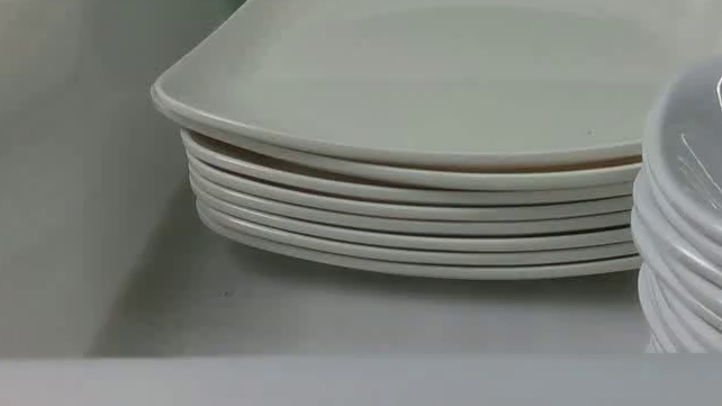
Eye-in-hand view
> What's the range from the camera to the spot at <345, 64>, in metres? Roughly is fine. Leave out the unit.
0.47
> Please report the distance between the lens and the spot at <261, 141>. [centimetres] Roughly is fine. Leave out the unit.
39
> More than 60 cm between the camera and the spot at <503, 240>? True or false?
false
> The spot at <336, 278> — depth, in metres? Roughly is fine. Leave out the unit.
0.44
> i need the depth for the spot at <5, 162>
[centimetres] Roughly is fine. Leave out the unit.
37
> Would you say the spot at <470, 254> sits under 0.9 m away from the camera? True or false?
true
